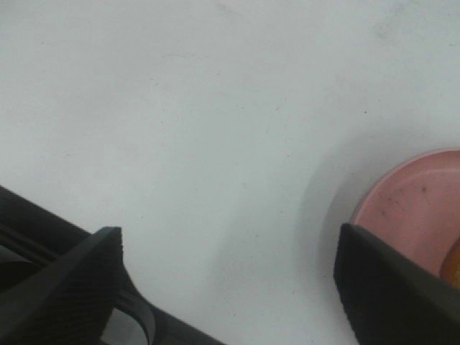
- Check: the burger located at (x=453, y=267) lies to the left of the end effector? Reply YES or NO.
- NO
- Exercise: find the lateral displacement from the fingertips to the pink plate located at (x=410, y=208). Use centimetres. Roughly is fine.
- 15 cm right
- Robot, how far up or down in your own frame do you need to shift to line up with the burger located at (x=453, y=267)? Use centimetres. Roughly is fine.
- 10 cm down
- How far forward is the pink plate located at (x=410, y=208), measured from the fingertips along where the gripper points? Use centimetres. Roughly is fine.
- 16 cm
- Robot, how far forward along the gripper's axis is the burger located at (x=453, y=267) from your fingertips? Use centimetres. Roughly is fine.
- 12 cm
